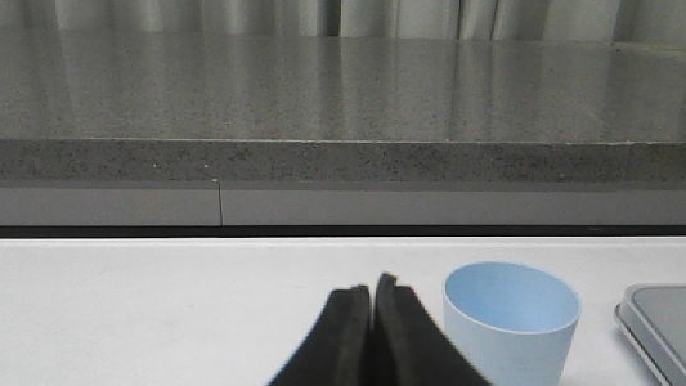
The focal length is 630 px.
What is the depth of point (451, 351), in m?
0.09
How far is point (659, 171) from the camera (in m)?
0.59
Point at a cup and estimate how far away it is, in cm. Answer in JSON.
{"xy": [511, 314], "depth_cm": 39.6}
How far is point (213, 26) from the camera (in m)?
1.16
